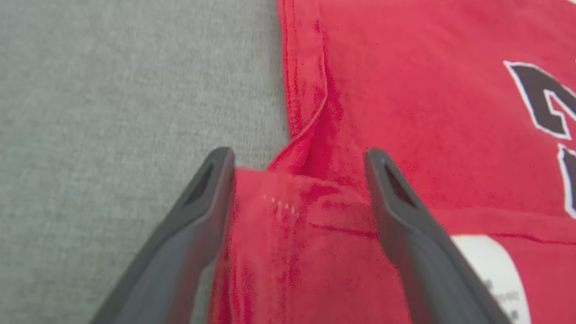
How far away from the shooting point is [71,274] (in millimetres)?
110

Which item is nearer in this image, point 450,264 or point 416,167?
point 450,264

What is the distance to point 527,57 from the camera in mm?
189

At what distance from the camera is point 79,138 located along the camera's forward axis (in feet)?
0.434

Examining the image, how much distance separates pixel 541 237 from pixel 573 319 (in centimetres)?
2.7

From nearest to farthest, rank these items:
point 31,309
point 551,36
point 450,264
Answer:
point 450,264 → point 31,309 → point 551,36

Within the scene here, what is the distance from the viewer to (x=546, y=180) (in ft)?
0.468

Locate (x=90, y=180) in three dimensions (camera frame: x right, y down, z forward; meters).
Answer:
(-0.068, 0.006, 0.125)

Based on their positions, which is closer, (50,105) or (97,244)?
(97,244)

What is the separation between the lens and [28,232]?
11.4cm

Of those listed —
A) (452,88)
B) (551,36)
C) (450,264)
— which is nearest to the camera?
(450,264)

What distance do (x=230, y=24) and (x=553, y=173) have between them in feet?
0.552

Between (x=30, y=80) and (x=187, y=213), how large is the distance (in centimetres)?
11.0

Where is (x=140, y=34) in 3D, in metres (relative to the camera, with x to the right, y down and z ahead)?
(-0.069, -0.061, 0.165)

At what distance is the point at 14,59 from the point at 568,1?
0.339 metres

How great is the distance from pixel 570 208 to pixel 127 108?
0.187m

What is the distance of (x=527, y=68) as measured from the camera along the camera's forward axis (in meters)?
0.182

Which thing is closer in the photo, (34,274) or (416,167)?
(34,274)

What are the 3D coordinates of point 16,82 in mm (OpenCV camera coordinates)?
(-107, -32, 141)

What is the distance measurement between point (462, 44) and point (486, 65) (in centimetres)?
1.6

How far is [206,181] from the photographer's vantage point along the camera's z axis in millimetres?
92

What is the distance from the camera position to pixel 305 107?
14.2cm

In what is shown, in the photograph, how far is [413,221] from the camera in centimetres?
7.6
